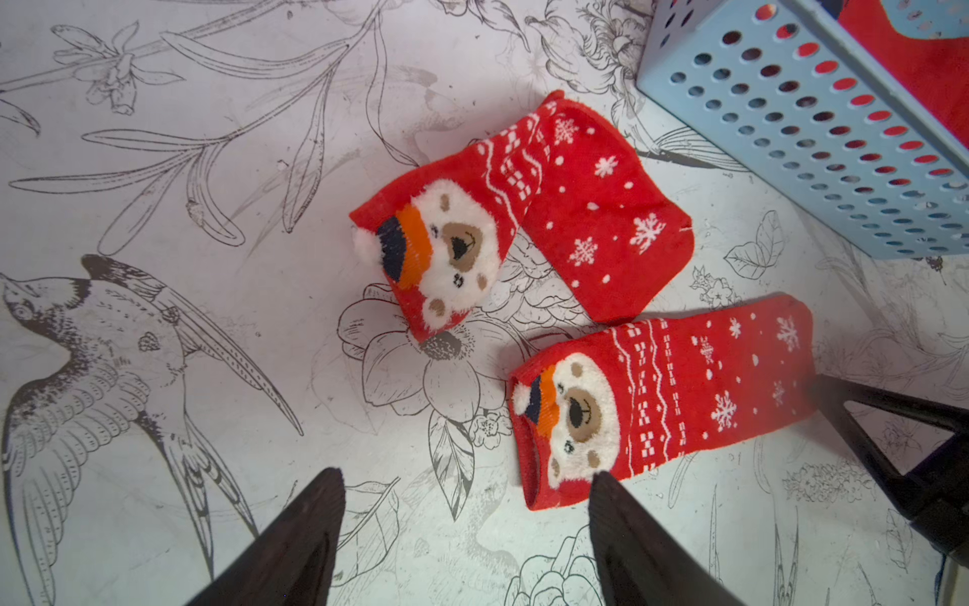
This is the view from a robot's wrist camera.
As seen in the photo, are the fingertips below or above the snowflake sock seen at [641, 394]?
In the photo, the fingertips are below the snowflake sock seen at [641, 394].

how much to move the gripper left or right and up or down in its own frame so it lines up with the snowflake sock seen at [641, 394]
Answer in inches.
You'd move 4.0 in to the right and 2.0 in down.

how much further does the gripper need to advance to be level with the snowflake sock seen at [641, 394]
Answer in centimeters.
9.1 cm ahead.

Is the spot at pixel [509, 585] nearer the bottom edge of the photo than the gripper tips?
Yes.

